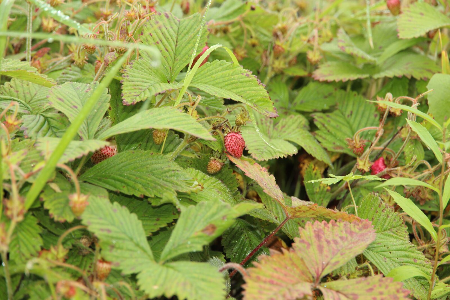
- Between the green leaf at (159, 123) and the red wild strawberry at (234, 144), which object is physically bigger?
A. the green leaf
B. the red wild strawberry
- A
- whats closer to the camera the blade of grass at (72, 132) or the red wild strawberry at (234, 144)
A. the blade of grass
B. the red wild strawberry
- A
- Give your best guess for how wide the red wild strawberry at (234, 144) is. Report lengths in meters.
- 0.010 meters
